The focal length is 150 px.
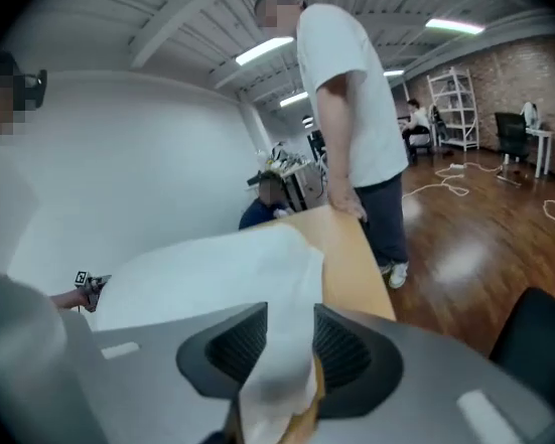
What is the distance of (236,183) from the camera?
267.5 centimetres

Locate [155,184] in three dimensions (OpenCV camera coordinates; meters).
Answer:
(-1.248, -0.389, 1.323)

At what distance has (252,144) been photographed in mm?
3693

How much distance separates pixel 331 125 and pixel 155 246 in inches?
63.01

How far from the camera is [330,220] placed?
1.435ft

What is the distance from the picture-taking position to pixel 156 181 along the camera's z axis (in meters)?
1.338

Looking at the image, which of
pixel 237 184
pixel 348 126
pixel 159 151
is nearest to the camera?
pixel 348 126

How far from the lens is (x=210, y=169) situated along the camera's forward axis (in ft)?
6.964

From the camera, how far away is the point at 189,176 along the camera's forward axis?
1760mm

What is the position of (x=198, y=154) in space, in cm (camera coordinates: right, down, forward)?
(-112.4, -96.2, 196.4)

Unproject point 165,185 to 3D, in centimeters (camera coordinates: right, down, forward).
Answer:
(-120.2, -39.6, 143.1)

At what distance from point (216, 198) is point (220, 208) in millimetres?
156

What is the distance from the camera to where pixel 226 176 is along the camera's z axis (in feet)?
8.021

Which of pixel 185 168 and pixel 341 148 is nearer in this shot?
pixel 341 148

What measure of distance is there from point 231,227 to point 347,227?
2091 mm

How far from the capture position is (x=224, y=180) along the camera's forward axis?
2.381m

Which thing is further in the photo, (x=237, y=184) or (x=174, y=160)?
(x=237, y=184)

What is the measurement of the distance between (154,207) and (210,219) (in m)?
0.732

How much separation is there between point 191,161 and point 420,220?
2.806m

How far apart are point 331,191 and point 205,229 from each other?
5.708ft

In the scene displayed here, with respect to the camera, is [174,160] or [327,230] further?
[174,160]

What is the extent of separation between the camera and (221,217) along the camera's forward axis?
2124 millimetres

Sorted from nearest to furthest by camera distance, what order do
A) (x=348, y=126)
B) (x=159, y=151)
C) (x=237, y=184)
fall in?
(x=348, y=126) → (x=159, y=151) → (x=237, y=184)
